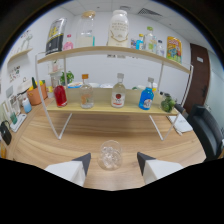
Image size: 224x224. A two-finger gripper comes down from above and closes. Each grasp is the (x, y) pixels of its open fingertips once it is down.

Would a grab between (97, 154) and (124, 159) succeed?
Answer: Yes

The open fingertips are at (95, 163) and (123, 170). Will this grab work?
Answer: No

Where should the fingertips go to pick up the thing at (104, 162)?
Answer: [[96, 155], [125, 157]]

